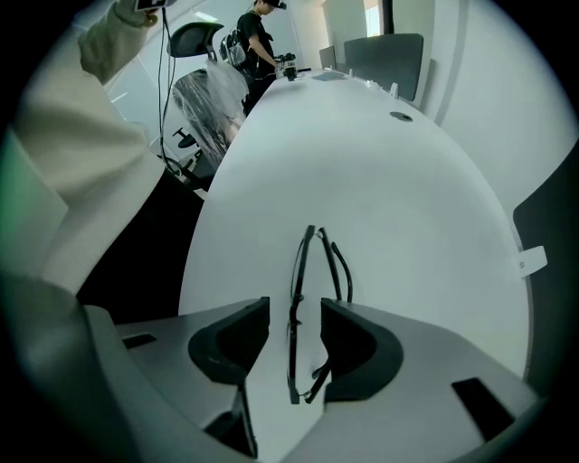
Operator: i need the depth for the white table @ (381, 180)
Use centimeters.
Robot: 17.0
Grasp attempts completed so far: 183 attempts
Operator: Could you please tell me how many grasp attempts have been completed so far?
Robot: So far, 183 grasp attempts have been completed.
Operator: Please tell me the depth of the spot at pixel (346, 318) as seen from the camera. Use centimeters.
Robot: 6.4
Operator: How far off is the spot at pixel (189, 259) from the white table @ (381, 180)? Use centimeters.
Robot: 31.7
Operator: Depth to the spot at pixel (247, 222), please. Use centimeters.
Robot: 18.7
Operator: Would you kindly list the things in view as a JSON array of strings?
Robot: ["glasses", "white table", "gripper jaws", "office chairs", "plastic wrapping", "person wearing a black cap", "backpack", "cables", "person's arm in a light sleeve"]
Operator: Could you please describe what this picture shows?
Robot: A gripper with black-tipped jaws is positioned around a pair of dark-framed glasses on a long white table, with chairs and a person in dark clothes in the background.
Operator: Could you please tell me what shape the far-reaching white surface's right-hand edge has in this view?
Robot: The right-hand edge of the white surface looks curved.
